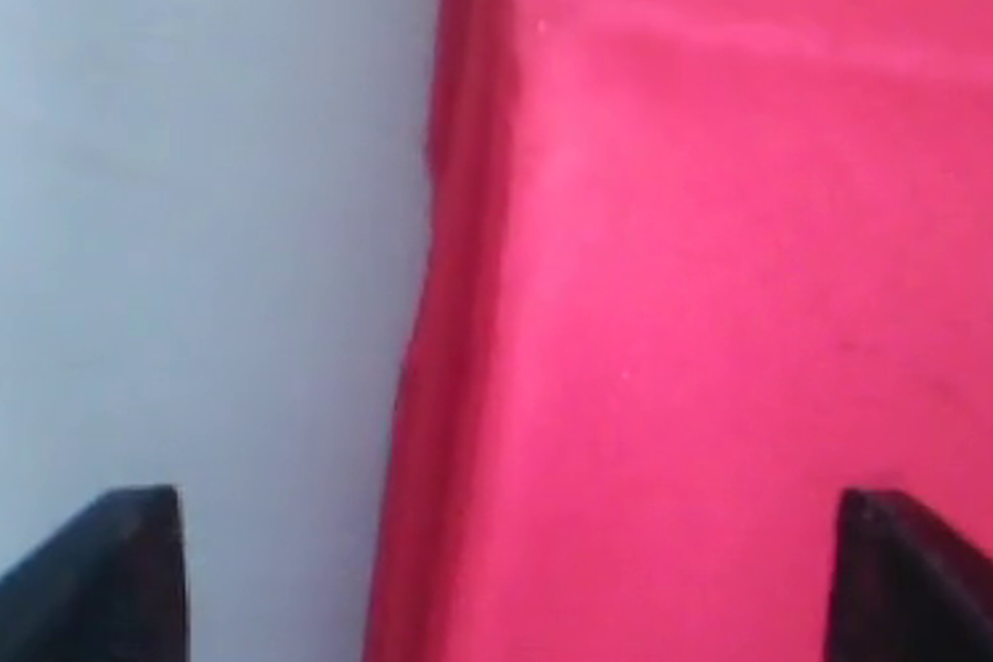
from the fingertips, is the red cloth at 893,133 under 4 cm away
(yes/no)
No.
